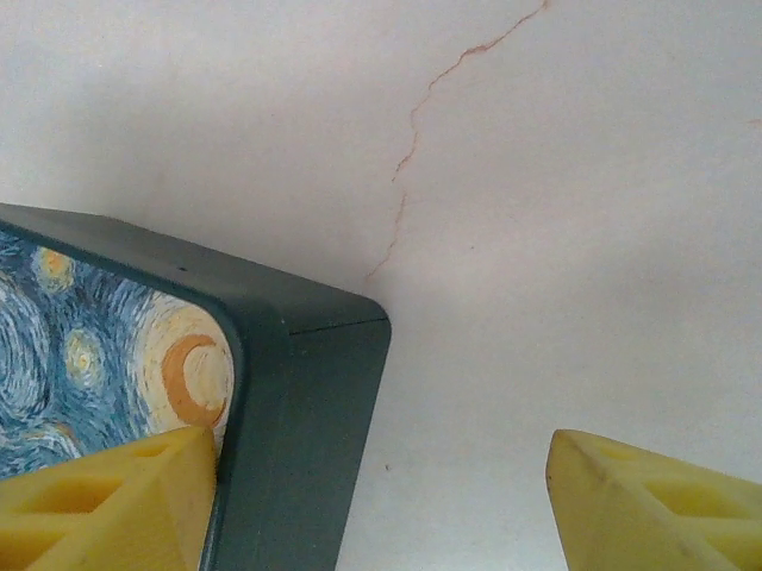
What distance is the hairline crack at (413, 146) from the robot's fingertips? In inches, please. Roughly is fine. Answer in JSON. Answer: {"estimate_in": 4}
